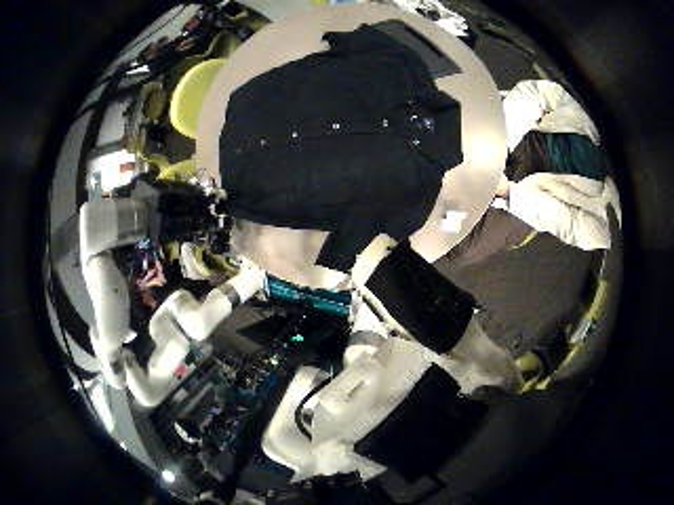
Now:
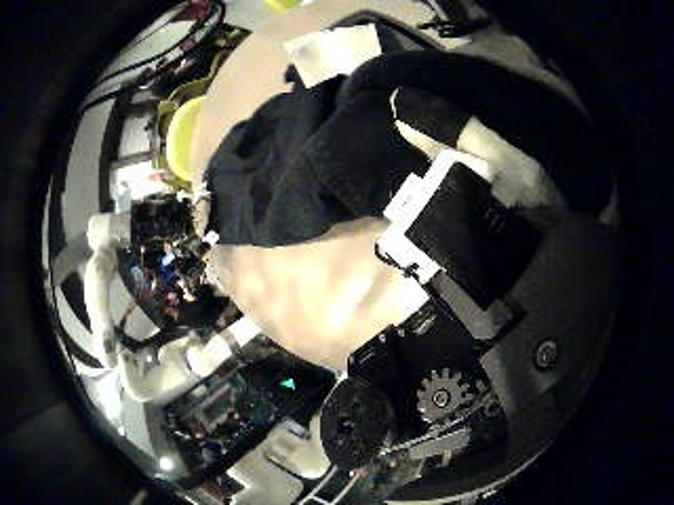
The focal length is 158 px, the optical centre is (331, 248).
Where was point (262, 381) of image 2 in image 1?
[269, 338]
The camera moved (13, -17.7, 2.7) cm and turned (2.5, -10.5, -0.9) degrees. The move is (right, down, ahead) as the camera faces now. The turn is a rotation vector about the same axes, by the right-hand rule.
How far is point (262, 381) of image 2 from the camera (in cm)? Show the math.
Match in image 1: (269, 338)
Lens distortion: too large to triangulate
Depth ≈ 42.7 cm
